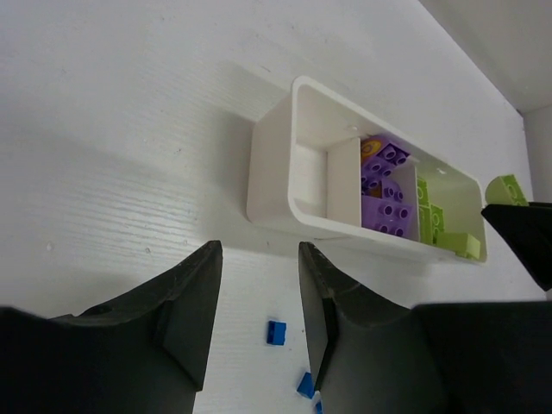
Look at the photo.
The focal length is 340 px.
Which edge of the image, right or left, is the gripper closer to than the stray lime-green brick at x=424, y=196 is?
left
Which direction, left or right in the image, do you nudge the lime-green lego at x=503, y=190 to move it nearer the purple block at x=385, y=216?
left
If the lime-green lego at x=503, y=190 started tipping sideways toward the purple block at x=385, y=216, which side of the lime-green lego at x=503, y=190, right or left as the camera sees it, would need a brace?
left
